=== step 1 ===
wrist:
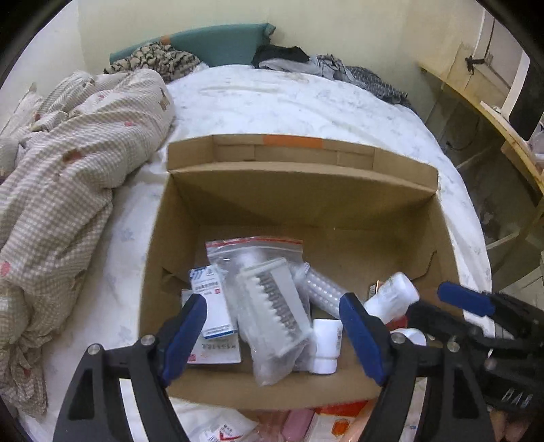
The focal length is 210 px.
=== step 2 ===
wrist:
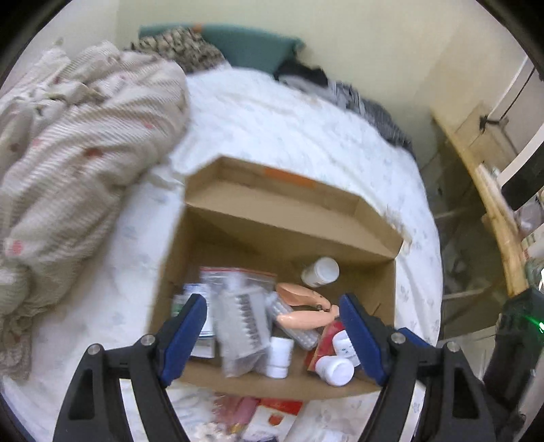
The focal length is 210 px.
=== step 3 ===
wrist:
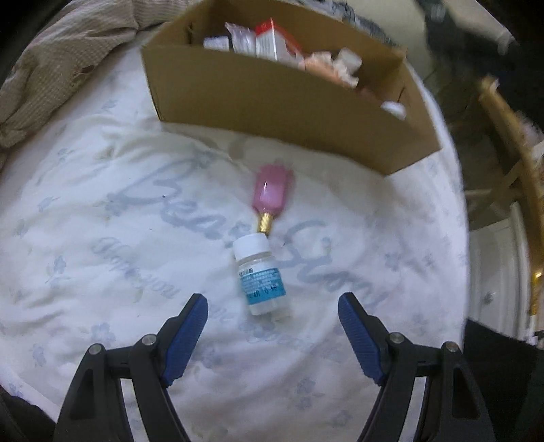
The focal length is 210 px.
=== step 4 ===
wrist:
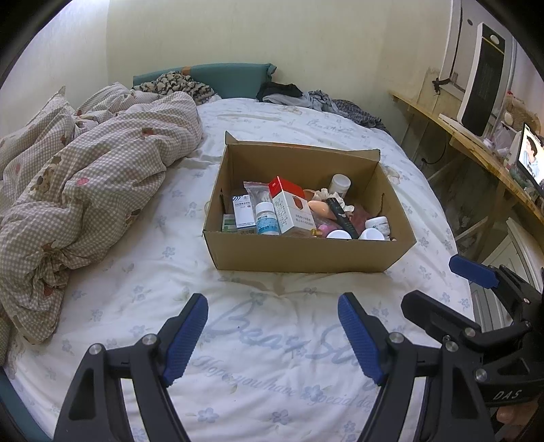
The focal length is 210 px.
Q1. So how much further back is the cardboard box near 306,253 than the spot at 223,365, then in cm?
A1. 5 cm.

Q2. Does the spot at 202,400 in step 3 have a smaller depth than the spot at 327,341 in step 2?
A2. Yes.

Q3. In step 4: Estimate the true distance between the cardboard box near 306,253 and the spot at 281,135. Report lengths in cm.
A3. 49 cm.

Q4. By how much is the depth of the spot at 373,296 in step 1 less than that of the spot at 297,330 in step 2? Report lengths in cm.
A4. 5 cm.

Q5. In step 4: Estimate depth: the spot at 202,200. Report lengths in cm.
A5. 37 cm.

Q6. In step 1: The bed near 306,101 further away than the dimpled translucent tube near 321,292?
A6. Yes.

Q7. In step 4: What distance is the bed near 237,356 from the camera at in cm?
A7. 21 cm.

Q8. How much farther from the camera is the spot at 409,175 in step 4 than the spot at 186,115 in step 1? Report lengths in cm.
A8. 9 cm.

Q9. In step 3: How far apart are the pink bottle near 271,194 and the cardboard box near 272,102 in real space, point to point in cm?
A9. 8 cm.

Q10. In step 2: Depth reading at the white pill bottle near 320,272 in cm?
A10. 27 cm.

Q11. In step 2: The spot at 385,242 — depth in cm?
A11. 28 cm.

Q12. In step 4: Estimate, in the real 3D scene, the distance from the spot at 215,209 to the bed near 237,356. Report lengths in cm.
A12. 19 cm.

